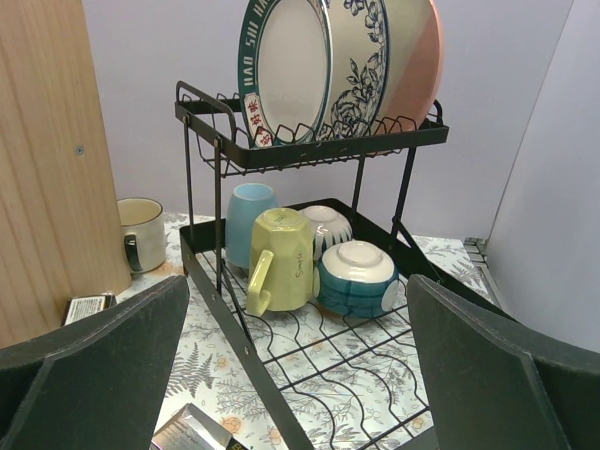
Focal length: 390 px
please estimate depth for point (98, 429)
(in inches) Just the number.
3
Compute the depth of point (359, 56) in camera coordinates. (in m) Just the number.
0.40
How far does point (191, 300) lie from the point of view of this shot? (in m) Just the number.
0.53
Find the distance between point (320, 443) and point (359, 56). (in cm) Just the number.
38
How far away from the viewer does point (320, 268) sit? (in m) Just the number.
0.50
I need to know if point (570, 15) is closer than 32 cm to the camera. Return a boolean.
false
